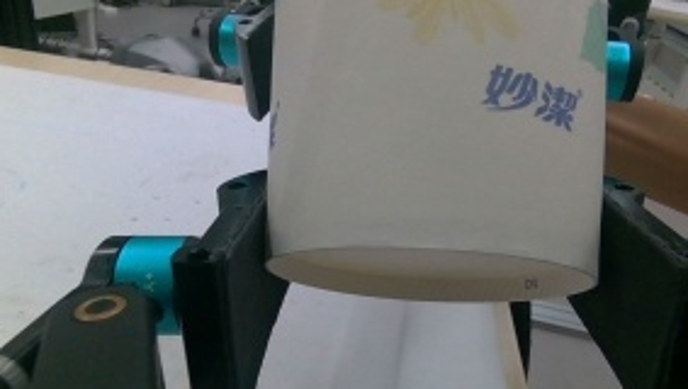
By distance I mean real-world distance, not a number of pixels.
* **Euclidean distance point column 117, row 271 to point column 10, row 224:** 28.9 centimeters.
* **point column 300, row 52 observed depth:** 7.1 centimeters.
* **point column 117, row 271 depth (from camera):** 7.4 centimeters.
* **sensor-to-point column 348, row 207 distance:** 6.4 centimeters.
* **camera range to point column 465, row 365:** 25.7 centimeters.
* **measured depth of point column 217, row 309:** 6.6 centimeters.
